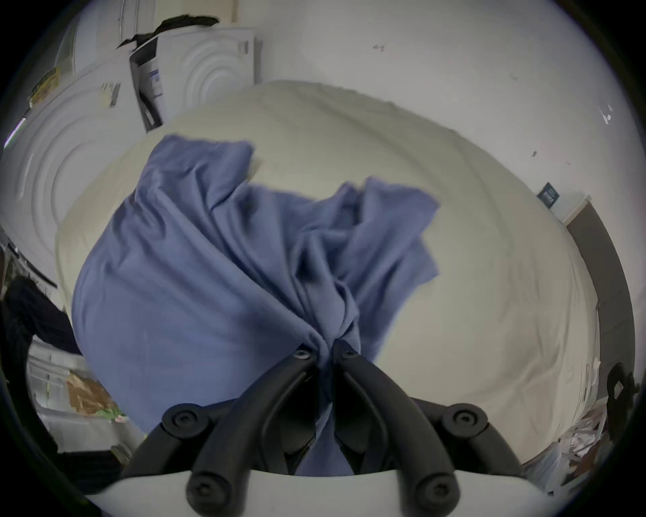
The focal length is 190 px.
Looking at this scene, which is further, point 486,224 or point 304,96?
point 304,96

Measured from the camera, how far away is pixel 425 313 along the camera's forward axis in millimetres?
178

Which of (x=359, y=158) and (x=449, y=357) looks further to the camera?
(x=359, y=158)

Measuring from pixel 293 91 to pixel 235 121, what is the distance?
48.2 cm

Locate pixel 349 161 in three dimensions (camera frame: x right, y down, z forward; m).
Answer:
(0.046, -0.169, 0.303)

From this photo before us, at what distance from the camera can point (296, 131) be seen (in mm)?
349

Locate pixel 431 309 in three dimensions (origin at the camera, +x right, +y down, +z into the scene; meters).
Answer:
(0.116, 0.054, 0.181)

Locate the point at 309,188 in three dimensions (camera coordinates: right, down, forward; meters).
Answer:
(-0.019, -0.097, 0.251)

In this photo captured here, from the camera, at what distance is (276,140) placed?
1.049 ft

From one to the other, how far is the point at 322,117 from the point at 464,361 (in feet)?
1.90

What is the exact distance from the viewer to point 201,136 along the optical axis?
0.32 m

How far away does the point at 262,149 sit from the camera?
296mm

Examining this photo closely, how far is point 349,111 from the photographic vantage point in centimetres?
50.5

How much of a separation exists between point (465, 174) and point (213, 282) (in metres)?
0.59

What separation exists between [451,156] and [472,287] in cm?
47.7

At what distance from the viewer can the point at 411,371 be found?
0.14 m

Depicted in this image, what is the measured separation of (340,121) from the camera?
422mm

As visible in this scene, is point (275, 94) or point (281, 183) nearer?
point (281, 183)

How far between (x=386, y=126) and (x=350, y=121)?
131 mm

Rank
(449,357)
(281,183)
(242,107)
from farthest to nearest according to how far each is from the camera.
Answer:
(242,107), (281,183), (449,357)

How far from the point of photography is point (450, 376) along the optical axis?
0.467 ft

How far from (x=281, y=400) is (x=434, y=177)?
42.8 centimetres

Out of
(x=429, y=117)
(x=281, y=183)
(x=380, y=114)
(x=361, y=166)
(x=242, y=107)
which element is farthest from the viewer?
(x=429, y=117)
